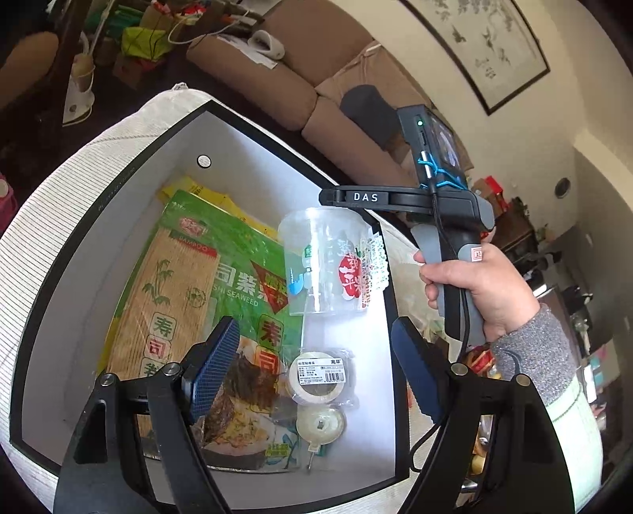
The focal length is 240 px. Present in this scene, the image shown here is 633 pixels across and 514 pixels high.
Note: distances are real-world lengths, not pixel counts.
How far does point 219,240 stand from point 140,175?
0.13 meters

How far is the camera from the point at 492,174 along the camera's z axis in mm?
1785

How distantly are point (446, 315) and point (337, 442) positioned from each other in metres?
0.17

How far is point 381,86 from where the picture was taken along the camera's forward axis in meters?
1.08

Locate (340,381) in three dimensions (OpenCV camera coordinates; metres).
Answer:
(0.027, 0.126, 0.220)

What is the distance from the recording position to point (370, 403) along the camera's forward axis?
0.21 metres

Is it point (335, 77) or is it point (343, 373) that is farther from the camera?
point (335, 77)

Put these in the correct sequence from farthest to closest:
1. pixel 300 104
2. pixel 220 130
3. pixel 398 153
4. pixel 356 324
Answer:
pixel 398 153, pixel 300 104, pixel 356 324, pixel 220 130

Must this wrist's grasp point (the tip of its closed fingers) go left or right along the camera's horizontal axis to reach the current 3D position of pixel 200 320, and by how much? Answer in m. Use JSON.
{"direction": "left", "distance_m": 0.104}

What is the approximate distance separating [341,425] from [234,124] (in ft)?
1.12

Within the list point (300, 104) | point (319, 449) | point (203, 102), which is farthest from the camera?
point (300, 104)

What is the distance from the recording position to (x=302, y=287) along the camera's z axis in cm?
25.0

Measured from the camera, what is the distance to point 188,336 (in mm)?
187

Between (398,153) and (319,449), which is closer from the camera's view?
(319,449)

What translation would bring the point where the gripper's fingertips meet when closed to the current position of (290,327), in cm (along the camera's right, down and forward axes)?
(-2.6, 4.9, 13.9)

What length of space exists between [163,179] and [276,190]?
0.14m

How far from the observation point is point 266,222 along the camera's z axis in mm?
334

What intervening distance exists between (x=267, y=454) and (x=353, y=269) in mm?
210

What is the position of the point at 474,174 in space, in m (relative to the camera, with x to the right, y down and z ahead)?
(1.481, -0.746, 1.808)

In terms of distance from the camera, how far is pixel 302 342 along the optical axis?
0.28 meters

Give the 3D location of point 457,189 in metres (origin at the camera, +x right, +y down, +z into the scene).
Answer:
(0.104, -0.047, 0.150)

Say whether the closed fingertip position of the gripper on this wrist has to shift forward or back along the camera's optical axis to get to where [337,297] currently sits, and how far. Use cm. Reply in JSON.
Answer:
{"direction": "forward", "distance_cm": 11.0}

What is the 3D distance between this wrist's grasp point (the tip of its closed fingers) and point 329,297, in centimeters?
11.1

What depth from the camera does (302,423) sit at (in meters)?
0.21

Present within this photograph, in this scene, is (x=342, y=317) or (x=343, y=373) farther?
(x=342, y=317)

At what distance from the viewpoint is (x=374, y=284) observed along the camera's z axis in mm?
281

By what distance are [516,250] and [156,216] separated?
2.96 meters
